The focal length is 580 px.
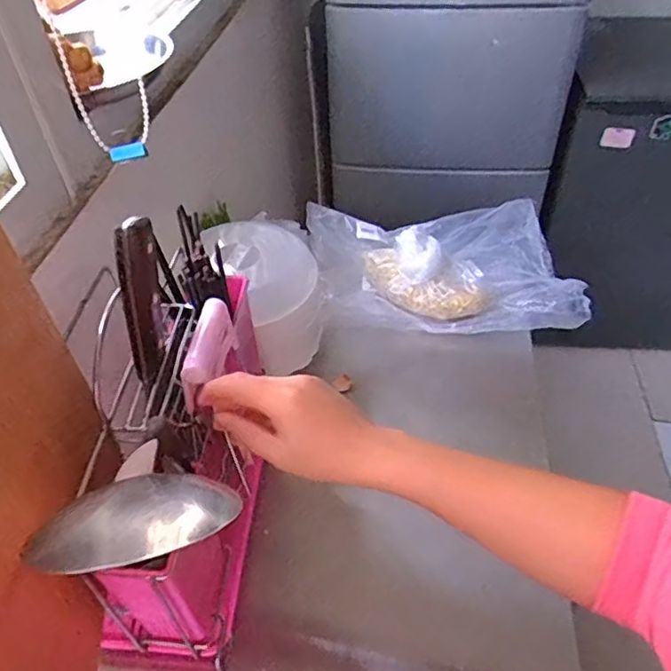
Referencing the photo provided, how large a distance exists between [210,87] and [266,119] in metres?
0.143

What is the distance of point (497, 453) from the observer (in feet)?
2.418

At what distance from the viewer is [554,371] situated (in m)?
1.738

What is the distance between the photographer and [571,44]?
1.156 meters

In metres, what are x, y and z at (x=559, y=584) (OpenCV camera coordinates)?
(0.147, 0.163, 0.383)

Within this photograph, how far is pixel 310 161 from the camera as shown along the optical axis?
4.645 feet

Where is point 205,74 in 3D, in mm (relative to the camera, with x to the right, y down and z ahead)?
(-297, -594, 1333)

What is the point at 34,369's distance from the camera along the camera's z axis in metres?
0.401

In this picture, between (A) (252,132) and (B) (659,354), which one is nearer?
(A) (252,132)

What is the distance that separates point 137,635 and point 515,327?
0.606 m

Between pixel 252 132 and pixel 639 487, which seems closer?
pixel 252 132

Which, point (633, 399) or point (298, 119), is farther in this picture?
point (633, 399)

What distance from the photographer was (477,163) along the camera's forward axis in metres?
1.587

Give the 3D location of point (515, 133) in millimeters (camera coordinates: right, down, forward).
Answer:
(450, -506, 1463)

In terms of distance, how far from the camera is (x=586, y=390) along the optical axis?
1.730 m

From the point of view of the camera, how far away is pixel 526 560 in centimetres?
39.0

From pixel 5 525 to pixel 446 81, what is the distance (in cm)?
142.8

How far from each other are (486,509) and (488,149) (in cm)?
134.6

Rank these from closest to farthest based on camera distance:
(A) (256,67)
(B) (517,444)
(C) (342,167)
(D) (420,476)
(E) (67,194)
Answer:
(D) (420,476) → (E) (67,194) → (B) (517,444) → (A) (256,67) → (C) (342,167)

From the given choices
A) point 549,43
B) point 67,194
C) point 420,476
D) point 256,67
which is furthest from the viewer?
point 256,67

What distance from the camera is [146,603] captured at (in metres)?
0.494

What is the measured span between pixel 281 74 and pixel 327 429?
1136 mm

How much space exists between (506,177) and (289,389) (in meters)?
1.366
